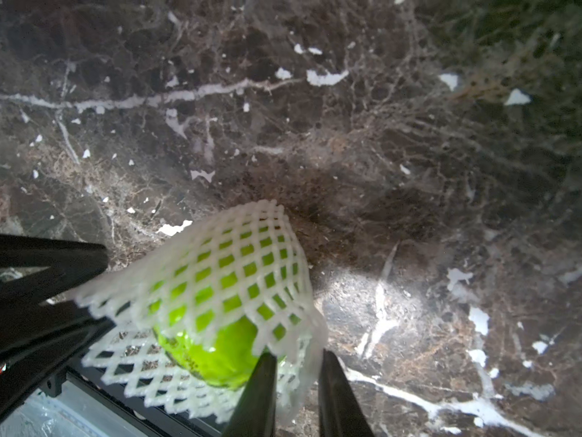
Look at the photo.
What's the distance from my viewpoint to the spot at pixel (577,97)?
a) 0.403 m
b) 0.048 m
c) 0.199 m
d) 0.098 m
d) 0.098 m
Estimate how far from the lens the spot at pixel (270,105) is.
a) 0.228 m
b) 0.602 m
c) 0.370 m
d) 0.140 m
d) 0.140 m
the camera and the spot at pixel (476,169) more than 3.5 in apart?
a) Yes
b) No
a) Yes
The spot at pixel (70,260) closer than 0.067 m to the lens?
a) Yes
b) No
b) No
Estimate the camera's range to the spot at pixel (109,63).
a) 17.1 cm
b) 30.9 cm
a) 17.1 cm
